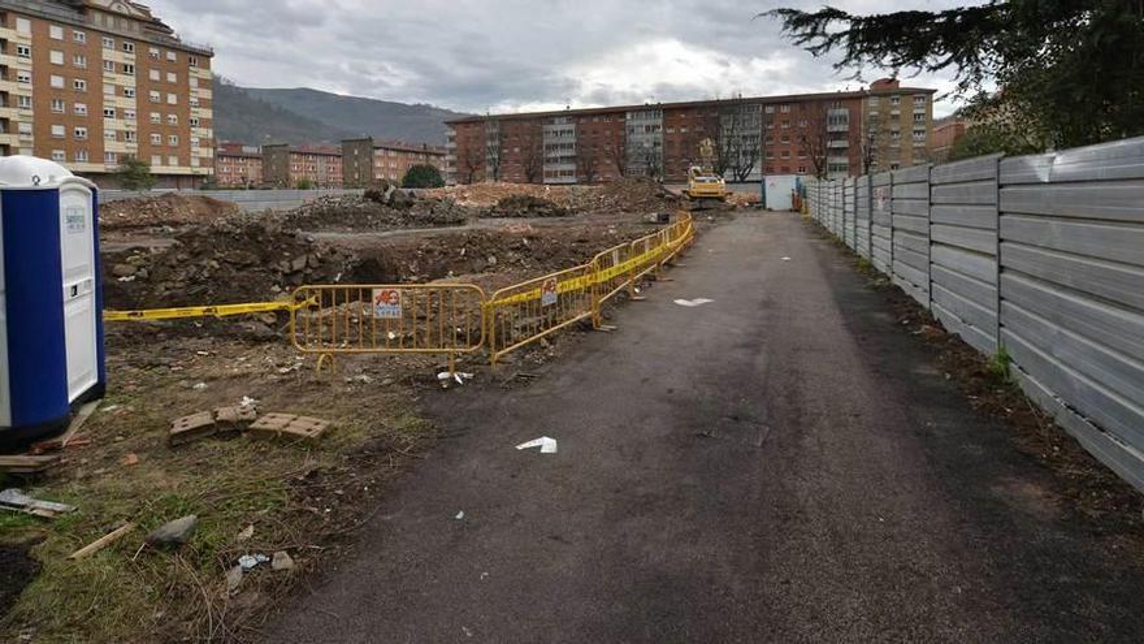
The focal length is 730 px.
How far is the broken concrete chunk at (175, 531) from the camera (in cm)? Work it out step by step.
Endpoints: (147, 539), (198, 522)
True size ≈ 30.9 cm
Size in pixels = √((198 − 147)² + (539 − 522)²) = 54 px
Depth = focal length × true size ÷ size in pixels = 730 × 30.9 ÷ 54 = 417.7 cm
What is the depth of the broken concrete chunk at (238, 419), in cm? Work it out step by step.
Endpoints: (213, 417), (257, 416)
True size ≈ 37.2 cm
Size in pixels = √((257 − 213)² + (417 − 416)²) = 44 px
Depth = focal length × true size ÷ size in pixels = 730 × 37.2 ÷ 44 = 617.2 cm
